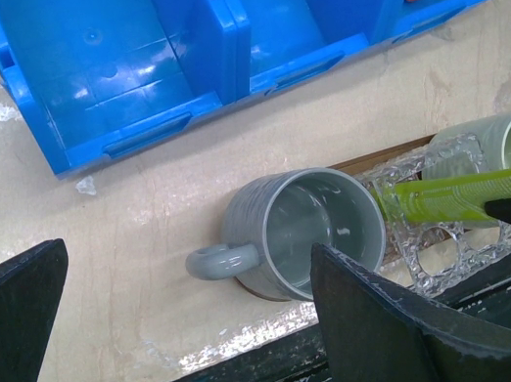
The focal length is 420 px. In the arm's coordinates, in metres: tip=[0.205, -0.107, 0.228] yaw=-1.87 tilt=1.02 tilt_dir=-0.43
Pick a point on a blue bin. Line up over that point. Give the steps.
Blue bin: pixel (146, 32)
Where the gripper would land: (144, 252)
Offset right in the picture: about -0.004 m
Offset up in the picture: about 0.200 m
Picture right, in the arm's axes = (cos(yaw), sin(yaw)) = (cos(-1.87), sin(-1.87)) = (-0.295, -0.956)
Picture up, in the arm's axes = (-sin(yaw), cos(yaw)) = (0.956, -0.295)
Move = offset right * picture right + offset up * picture up = -0.004 * (-0.295, -0.956) + 0.200 * (0.956, -0.295) = (0.192, -0.055) m
New position = tip + move = (0.205, -0.107) + (0.192, -0.055) = (0.397, -0.162) m
Distance to move = sqrt(0.192^2 + (-0.055)^2) = 0.200 m
Lined up before the move (within 0.02 m)? 0.200 >= 0.02, so no
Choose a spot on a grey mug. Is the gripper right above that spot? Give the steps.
Grey mug: pixel (299, 208)
Where the gripper would land: (144, 252)
Offset right in the picture: about 0.128 m
Offset up in the picture: about 0.037 m
Picture right, in the arm's axes = (cos(yaw), sin(yaw)) = (cos(-1.87), sin(-1.87)) = (-0.295, -0.956)
Picture up, in the arm's axes = (-sin(yaw), cos(yaw)) = (0.956, -0.295)
Move = offset right * picture right + offset up * picture up = 0.128 * (-0.295, -0.956) + 0.037 * (0.956, -0.295) = (-0.002, -0.133) m
New position = tip + move = (0.205, -0.107) + (-0.002, -0.133) = (0.203, -0.240) m
Distance to move = sqrt((-0.002)^2 + (-0.133)^2) = 0.133 m
Lined up (within 0.02 m)? 0.133 >= 0.02, so no
